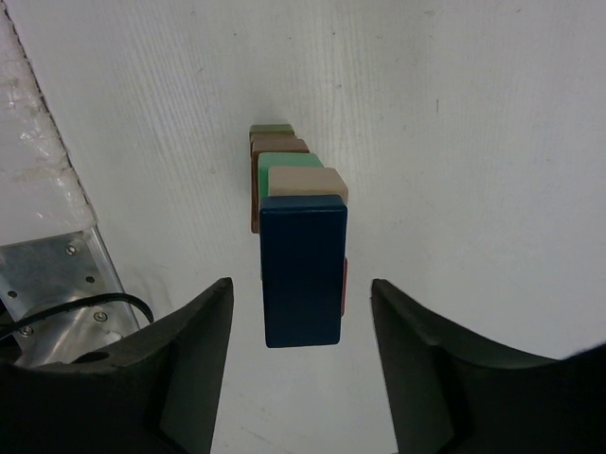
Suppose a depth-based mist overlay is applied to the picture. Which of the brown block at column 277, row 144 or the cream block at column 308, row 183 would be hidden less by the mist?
The cream block
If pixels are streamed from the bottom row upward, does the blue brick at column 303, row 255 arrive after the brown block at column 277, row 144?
No
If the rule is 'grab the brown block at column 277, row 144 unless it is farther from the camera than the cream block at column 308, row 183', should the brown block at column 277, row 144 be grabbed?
No
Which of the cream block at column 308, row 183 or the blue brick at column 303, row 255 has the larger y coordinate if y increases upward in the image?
The cream block
